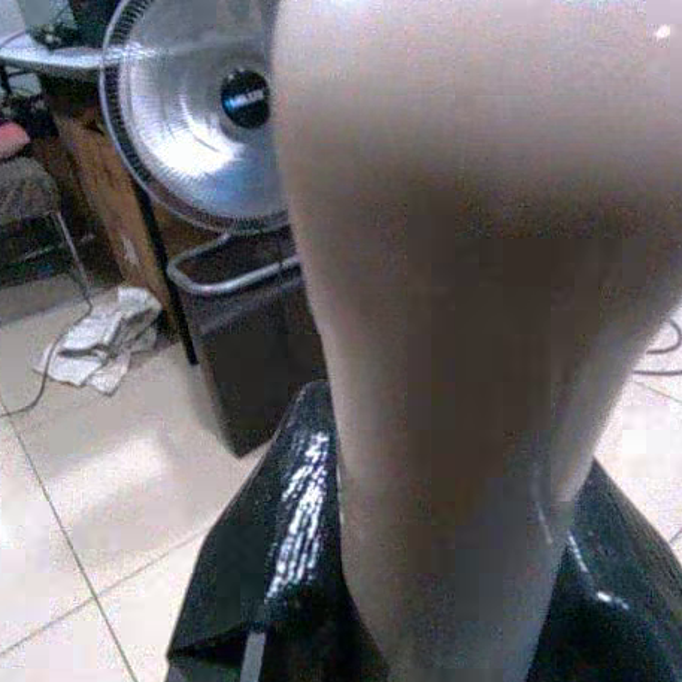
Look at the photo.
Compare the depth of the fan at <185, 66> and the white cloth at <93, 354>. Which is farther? My answer is the white cloth.
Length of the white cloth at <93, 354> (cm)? Probably 27.4 cm.
